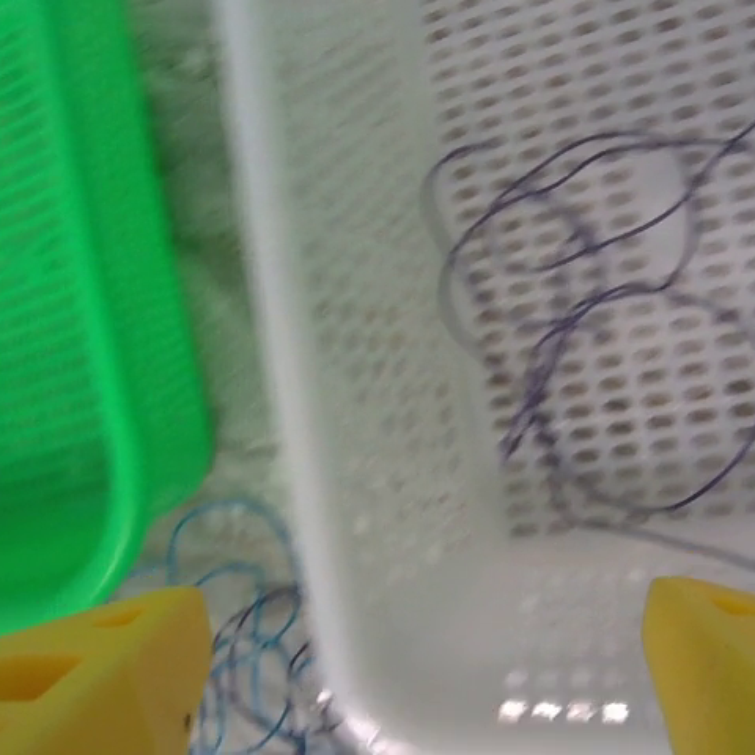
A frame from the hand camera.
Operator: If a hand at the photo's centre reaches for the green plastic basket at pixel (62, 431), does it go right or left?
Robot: left
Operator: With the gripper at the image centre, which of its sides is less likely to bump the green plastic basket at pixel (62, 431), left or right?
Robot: right
